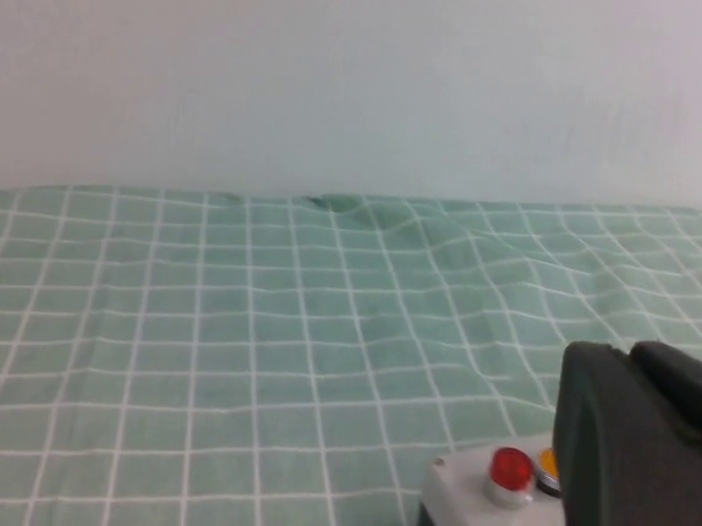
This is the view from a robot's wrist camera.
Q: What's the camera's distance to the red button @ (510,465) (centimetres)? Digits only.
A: 42.6
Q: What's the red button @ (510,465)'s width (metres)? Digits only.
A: 0.024
